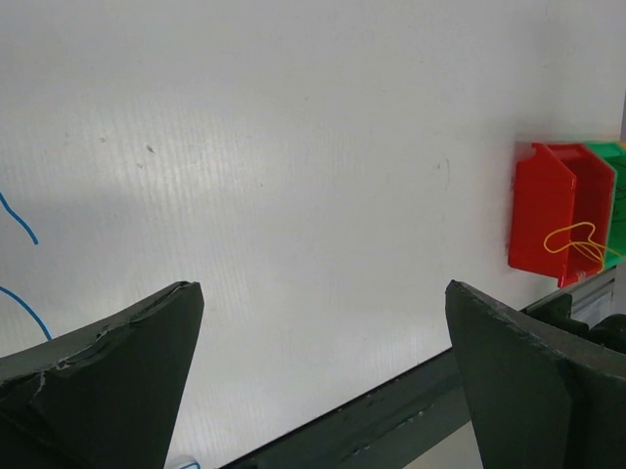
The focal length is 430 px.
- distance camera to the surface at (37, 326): 27.1 cm
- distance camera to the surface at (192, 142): 30.6 cm
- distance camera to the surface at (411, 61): 41.3 cm
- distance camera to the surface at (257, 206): 34.5 cm
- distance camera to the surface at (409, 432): 51.7 cm
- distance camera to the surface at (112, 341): 9.1 cm
